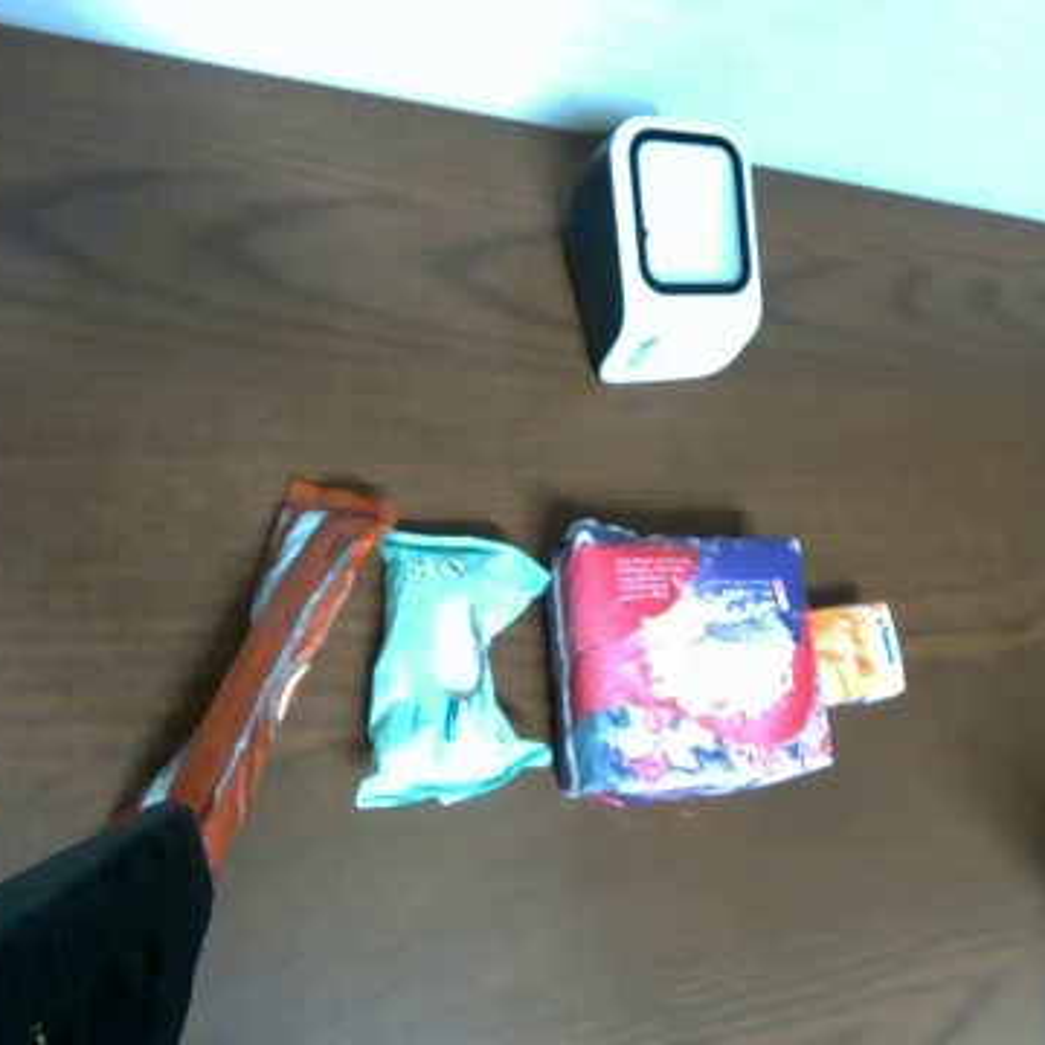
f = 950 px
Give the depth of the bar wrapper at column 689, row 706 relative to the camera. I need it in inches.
17 inches.
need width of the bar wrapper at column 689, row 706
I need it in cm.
13 centimetres.
